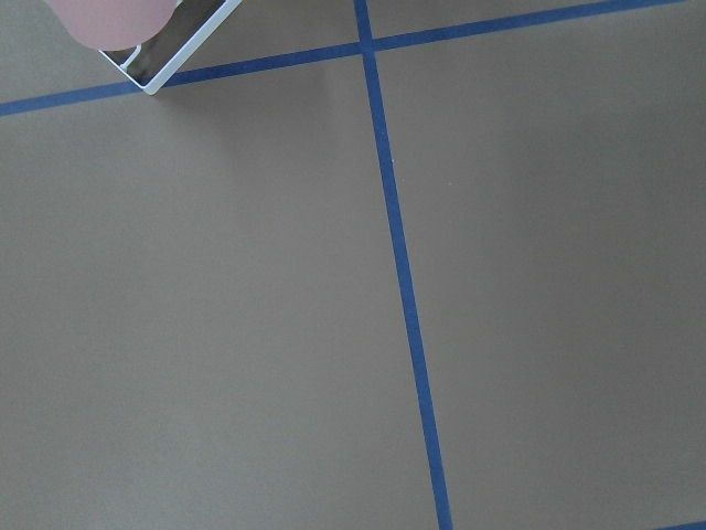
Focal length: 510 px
**Question:** Depth estimate for the spot at pixel 278,241, please. I need it in cm. Digits only.
**Answer:** 38.9

**Question:** Is the separation between the spot at pixel 459,29 and the camera under 31 centimeters?
**Answer:** no

**Question:** The spot at pixel 289,390 — depth, in cm? Digits only.
**Answer:** 38.6

**Question:** What depth would a depth sensor at the camera report for the spot at pixel 100,205, in cm? Digits only.
**Answer:** 39.1

**Question:** Given 20 centimeters, is the spot at pixel 456,198 nearer the camera than that?
**Answer:** no

**Question:** What's the range from the camera to the spot at pixel 125,134, in cm? Digits only.
**Answer:** 39.2

**Question:** Q: distance between the spot at pixel 481,52 and the spot at pixel 125,134, in cm? Digits only.
**Answer:** 27.9

